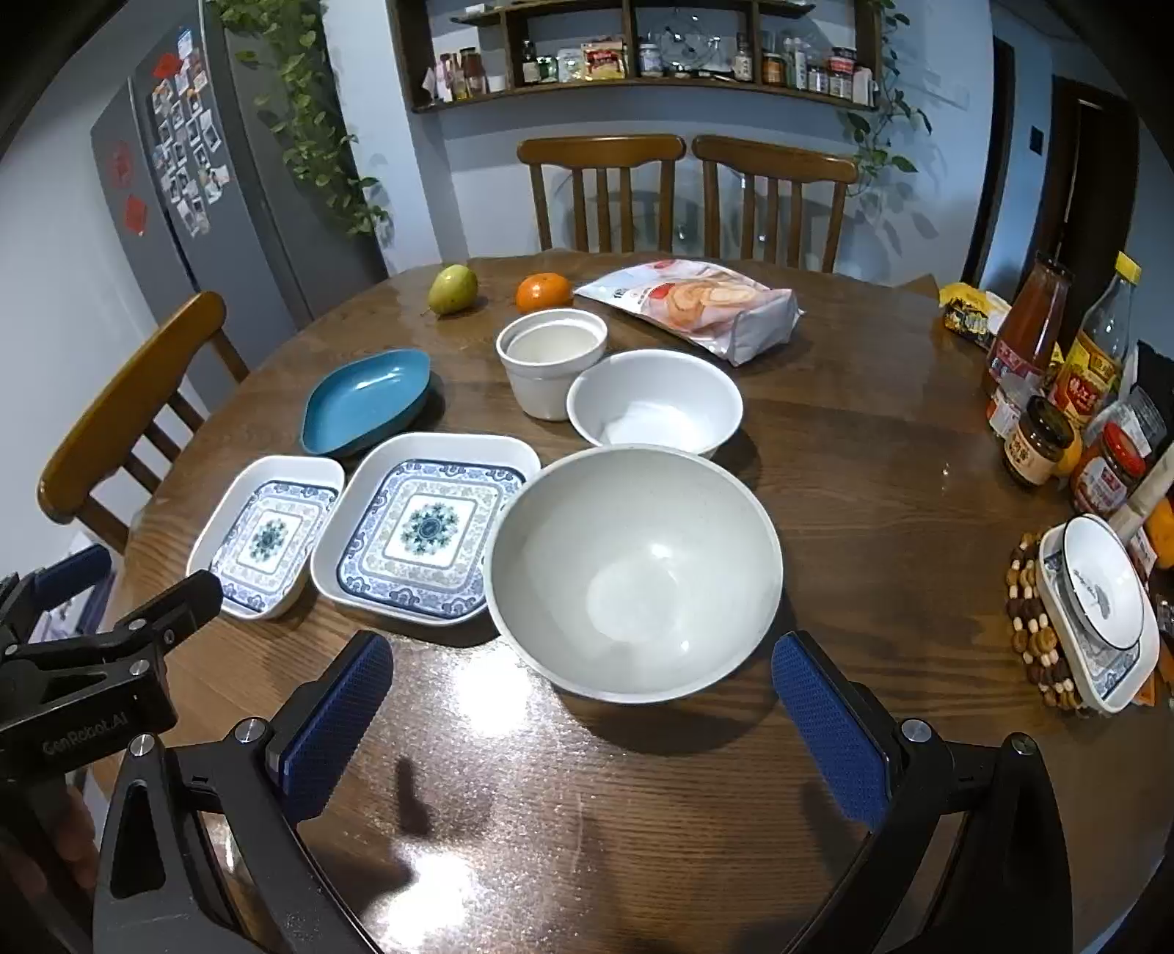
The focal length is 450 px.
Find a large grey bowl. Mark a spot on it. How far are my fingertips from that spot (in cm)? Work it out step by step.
Where the fingertips would meet: at (586, 627), depth ≈ 12.9 cm
Large grey bowl: at (635, 569), depth ≈ 25.9 cm
Forward = object depth - fingertip depth = 25.9 - 12.9 = 13.0 cm
Right of the fingertips ≈ 2.9 cm
Down from the fingertips ≈ 0.2 cm
Total distance = √(forward² + right² + down²) = √(13.0² + 2.9² + 0.2²) = 13.3 cm
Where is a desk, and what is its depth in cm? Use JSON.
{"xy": [844, 470], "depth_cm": 30.0}
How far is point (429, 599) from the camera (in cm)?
26.3
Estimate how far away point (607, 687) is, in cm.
17.8
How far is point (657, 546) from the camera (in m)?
0.260
